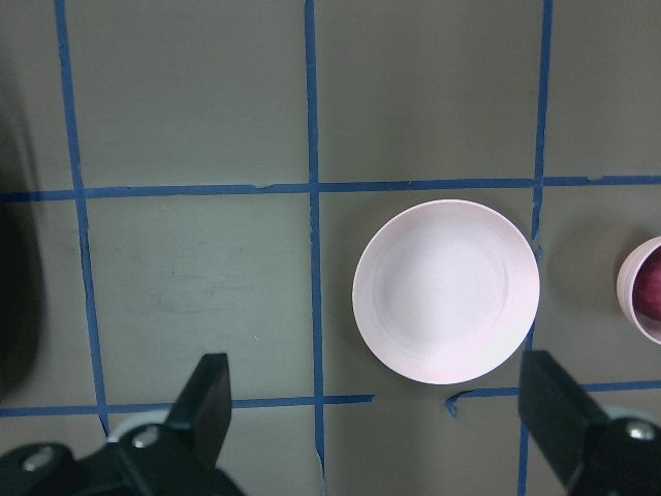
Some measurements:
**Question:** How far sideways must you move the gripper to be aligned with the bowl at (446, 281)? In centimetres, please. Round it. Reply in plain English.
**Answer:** That's 10 centimeters right.

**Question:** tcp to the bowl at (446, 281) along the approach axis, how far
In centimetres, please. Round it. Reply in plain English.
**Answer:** About 36 centimeters.

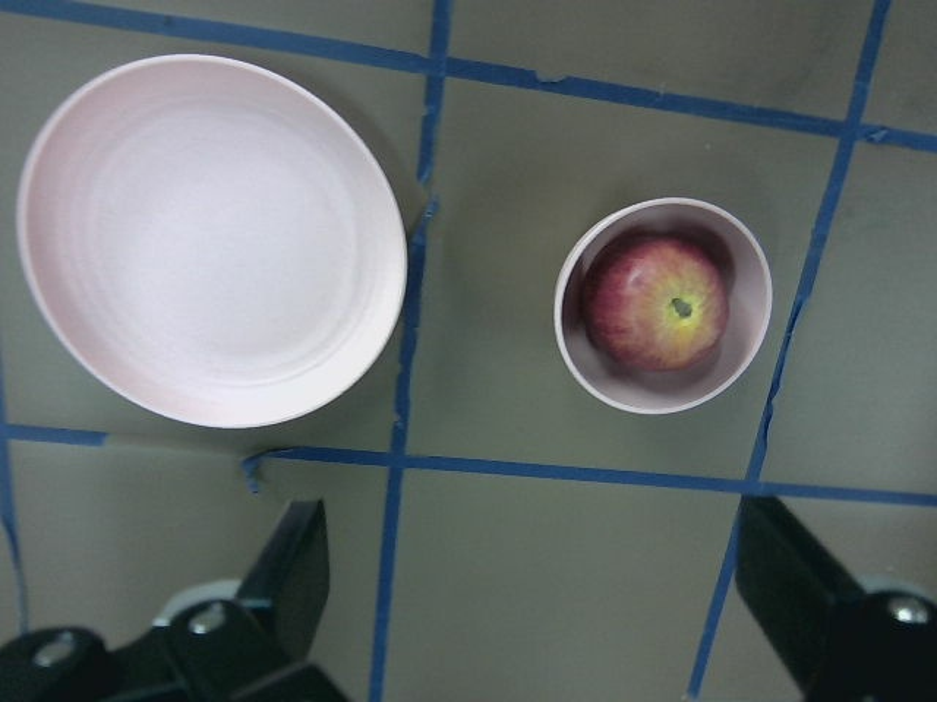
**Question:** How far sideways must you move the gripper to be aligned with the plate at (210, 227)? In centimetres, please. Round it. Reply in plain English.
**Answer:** That's 17 centimeters left.

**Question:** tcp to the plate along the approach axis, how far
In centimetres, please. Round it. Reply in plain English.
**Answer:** About 23 centimeters.

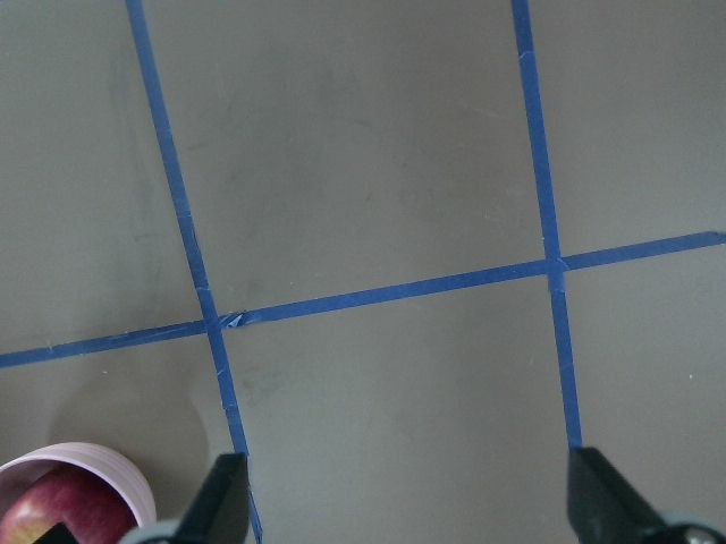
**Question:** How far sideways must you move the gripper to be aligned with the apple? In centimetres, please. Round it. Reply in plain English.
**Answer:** That's 20 centimeters left.

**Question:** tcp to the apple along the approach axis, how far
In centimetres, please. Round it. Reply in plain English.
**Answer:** About 16 centimeters.

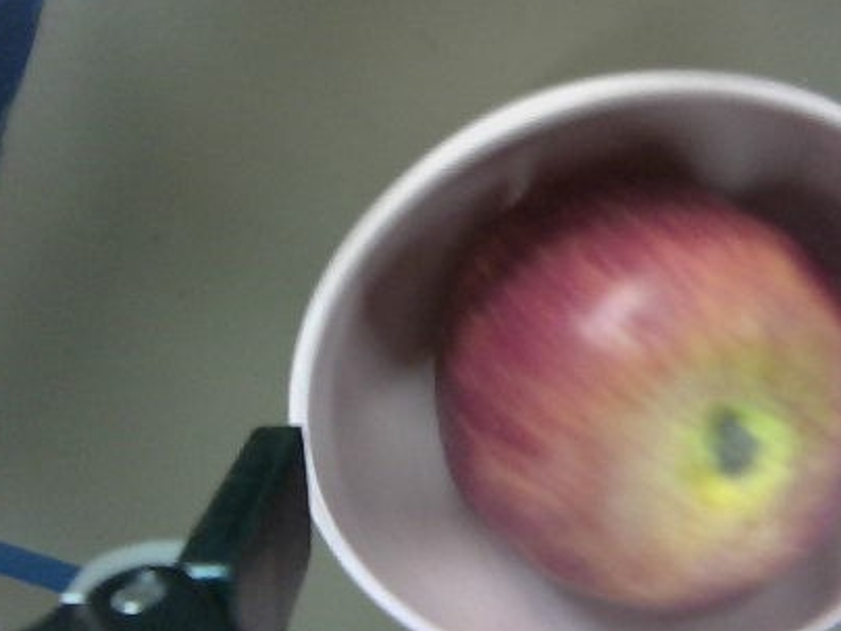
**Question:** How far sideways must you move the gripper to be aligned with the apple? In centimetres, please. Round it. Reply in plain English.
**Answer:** That's 1 centimeter right.

